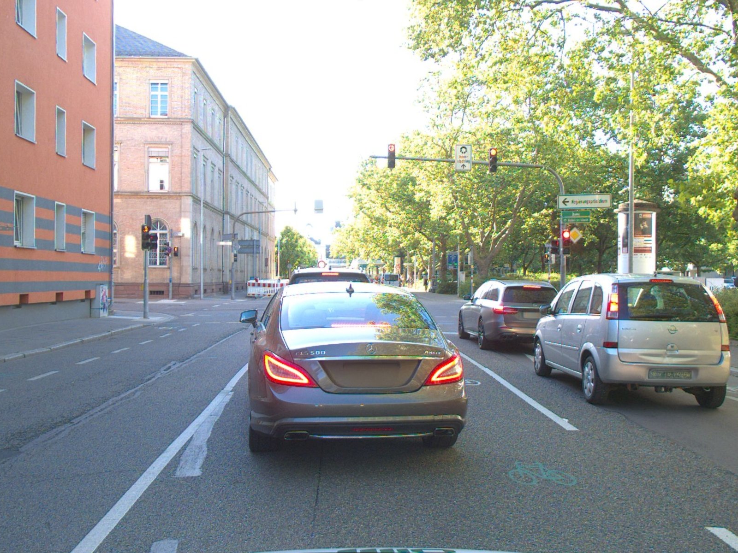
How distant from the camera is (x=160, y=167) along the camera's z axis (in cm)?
4414

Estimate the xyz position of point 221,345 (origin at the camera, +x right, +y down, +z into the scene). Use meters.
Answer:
(-3.31, 1.47, 16.62)

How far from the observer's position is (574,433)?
749 cm

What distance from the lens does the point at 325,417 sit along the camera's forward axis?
5.48 metres

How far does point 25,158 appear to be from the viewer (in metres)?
19.6

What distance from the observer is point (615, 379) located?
9.11 m

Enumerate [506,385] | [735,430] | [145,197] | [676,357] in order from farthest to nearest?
[145,197] > [506,385] > [676,357] > [735,430]

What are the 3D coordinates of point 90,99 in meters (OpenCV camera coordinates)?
(-9.29, -5.64, 24.68)

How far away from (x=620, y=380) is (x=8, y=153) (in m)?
15.9

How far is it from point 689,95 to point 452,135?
2958 centimetres

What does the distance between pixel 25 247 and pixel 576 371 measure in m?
15.4

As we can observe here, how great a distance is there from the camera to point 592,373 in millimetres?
9629

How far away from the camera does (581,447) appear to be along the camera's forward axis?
22.6 ft

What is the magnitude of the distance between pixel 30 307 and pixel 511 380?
48.5 feet

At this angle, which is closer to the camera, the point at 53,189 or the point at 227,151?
the point at 53,189

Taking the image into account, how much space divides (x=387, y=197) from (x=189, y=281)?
3069cm

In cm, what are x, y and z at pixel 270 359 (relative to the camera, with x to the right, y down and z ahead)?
(-77, 62, 586)

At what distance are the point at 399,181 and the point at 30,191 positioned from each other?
48.5m

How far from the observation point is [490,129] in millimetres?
45410

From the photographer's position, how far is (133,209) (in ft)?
144

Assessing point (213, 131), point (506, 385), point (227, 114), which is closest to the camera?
point (506, 385)

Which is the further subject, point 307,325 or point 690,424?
point 690,424

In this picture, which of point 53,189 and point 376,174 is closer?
point 53,189
